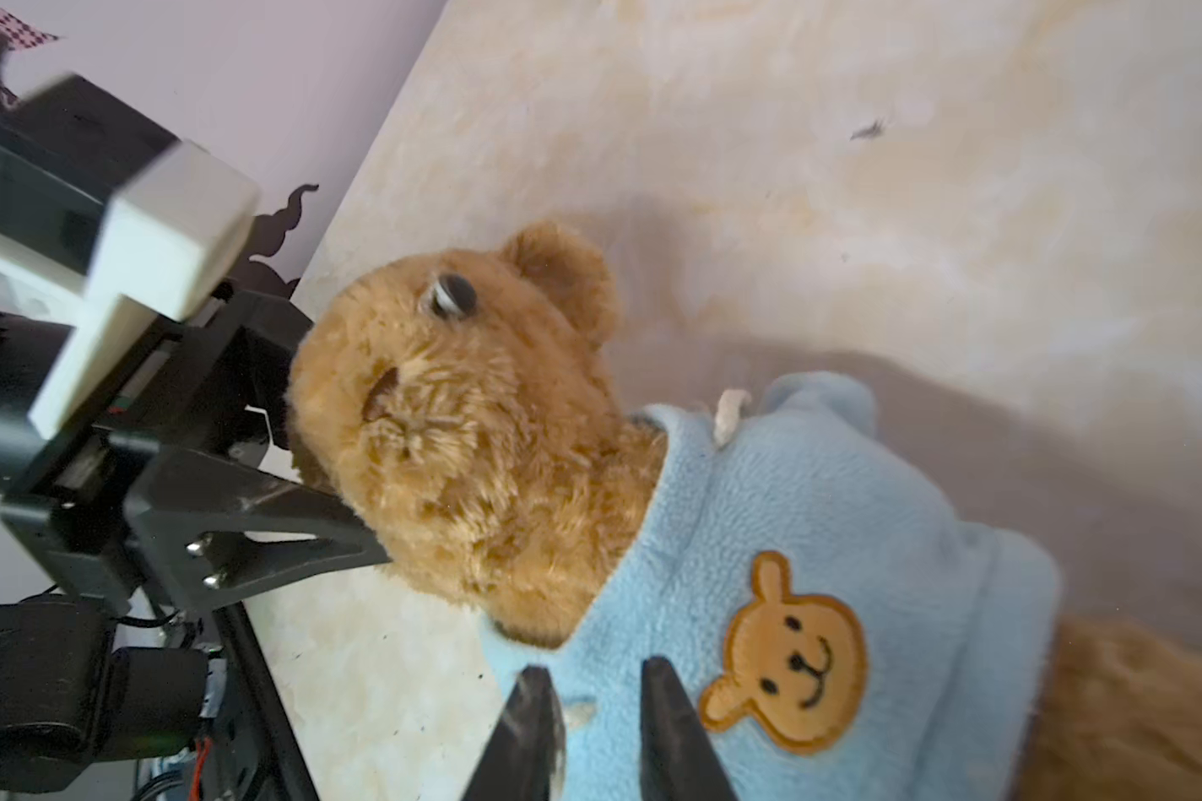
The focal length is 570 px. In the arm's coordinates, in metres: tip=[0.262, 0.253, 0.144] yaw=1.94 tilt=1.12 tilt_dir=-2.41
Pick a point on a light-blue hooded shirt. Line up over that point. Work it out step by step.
Light-blue hooded shirt: pixel (814, 499)
Where the gripper would land: (701, 697)
Error right in the picture ≈ 0.030 m
Error up in the picture ≈ 0.038 m
Picture right, in the arm's axes = (cos(yaw), sin(yaw)) = (cos(1.94), sin(1.94)) = (-0.361, 0.933)
Picture up, in the arm's axes = (-sin(yaw), cos(yaw)) = (-0.933, -0.361)
Move = error right × picture right + error up × picture up = 0.030 × (-0.361, 0.933) + 0.038 × (-0.933, -0.361) = (-0.046, 0.014) m
New position = tip + move = (0.262, 0.253) + (-0.046, 0.014) = (0.216, 0.267) m
Distance to move = √((-0.046)² + 0.014²) = 0.048 m
Lined up before the move (within 0.02 m)? 0.048 ≥ 0.02, so no
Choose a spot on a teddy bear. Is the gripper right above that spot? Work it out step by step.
Teddy bear: pixel (473, 429)
Where the gripper would land: (701, 697)
Error right in the picture ≈ -0.043 m
Error up in the picture ≈ 0.060 m
Picture right, in the arm's axes = (cos(yaw), sin(yaw)) = (cos(1.94), sin(1.94)) = (-0.361, 0.933)
Picture up, in the arm's axes = (-sin(yaw), cos(yaw)) = (-0.933, -0.361)
Move = error right × picture right + error up × picture up = -0.043 × (-0.361, 0.933) + 0.060 × (-0.933, -0.361) = (-0.040, -0.062) m
New position = tip + move = (0.262, 0.253) + (-0.040, -0.062) = (0.222, 0.191) m
Distance to move = √((-0.040)² + (-0.062)²) = 0.074 m
Lined up (within 0.02 m)? 0.074 ≥ 0.02, so no
